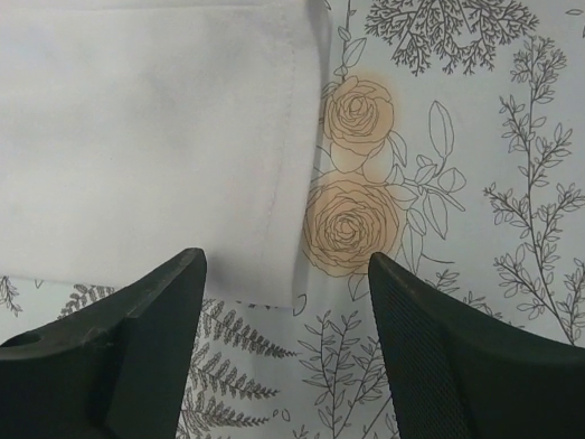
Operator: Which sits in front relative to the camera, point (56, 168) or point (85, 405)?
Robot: Point (85, 405).
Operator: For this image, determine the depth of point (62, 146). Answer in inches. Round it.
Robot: About 7 in.
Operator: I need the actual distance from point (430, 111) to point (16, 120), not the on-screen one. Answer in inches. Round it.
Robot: About 6 in.
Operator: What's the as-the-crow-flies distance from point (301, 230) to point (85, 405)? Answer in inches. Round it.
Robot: About 4 in.
